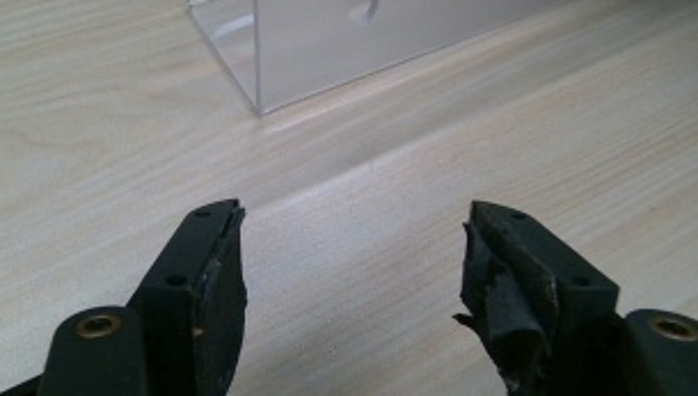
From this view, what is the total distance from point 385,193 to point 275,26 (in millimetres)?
61

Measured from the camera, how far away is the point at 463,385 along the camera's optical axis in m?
0.133

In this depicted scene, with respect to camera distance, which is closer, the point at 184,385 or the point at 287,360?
the point at 184,385

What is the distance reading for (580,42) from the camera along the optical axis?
8.51 inches

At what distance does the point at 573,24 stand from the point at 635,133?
0.060 metres

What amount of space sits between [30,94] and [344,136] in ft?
0.363

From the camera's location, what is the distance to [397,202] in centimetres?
16.2

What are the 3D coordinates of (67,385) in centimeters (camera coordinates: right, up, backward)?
(-3.3, -2.2, -5.4)

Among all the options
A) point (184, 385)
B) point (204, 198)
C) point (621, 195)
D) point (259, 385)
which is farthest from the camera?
point (621, 195)

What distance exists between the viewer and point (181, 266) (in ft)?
0.244

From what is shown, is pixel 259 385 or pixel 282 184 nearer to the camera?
pixel 259 385

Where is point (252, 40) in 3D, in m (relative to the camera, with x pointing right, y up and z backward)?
(-0.037, 0.061, -0.192)

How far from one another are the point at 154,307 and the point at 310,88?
0.120 m

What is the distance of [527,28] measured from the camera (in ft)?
0.709

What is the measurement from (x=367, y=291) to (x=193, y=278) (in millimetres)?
80

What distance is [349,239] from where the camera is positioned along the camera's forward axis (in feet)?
0.501

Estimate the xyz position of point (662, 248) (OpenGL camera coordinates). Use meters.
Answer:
(0.100, -0.016, -0.166)

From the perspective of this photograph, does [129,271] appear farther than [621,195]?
No

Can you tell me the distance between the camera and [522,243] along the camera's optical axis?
8.5cm

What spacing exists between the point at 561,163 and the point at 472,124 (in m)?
0.033

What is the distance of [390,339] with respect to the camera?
137 mm

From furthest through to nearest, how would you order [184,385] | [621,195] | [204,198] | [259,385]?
[621,195]
[204,198]
[259,385]
[184,385]

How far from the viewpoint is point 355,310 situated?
14.1cm
